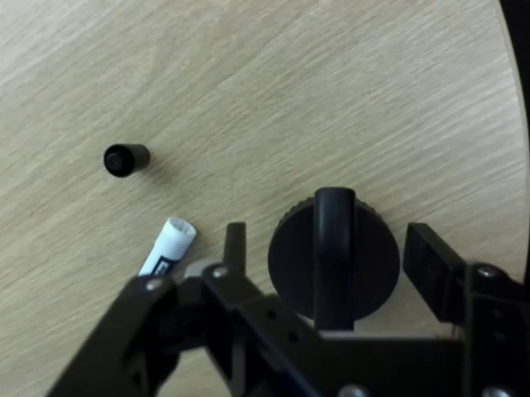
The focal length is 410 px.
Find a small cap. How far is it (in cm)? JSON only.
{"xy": [126, 160], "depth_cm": 21.8}
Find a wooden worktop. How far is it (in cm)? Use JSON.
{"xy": [237, 93], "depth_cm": 22.8}
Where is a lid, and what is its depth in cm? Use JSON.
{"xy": [334, 259], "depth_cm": 17.5}
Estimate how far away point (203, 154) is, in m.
0.237
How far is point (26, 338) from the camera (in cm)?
28.2
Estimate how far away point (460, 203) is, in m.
0.220
